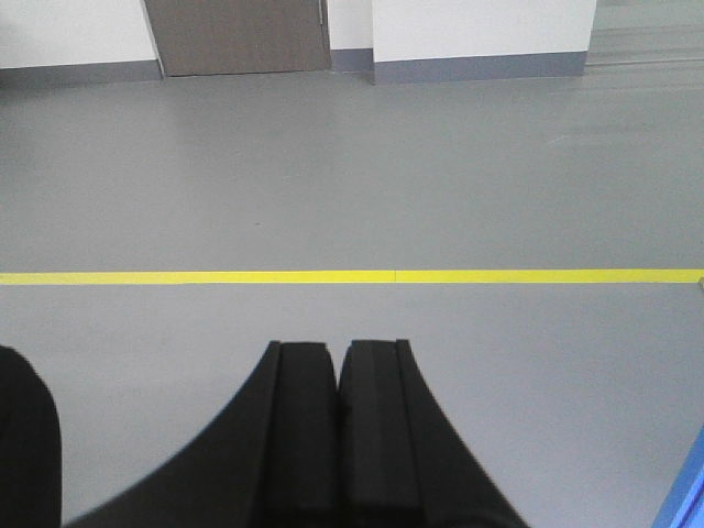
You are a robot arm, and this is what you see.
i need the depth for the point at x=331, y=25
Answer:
about 2.72 metres
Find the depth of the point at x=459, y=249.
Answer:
about 1.55 metres
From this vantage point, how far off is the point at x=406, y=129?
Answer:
about 2.21 metres
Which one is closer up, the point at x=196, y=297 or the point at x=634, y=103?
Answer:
the point at x=196, y=297
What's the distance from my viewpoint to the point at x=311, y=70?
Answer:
about 2.86 metres
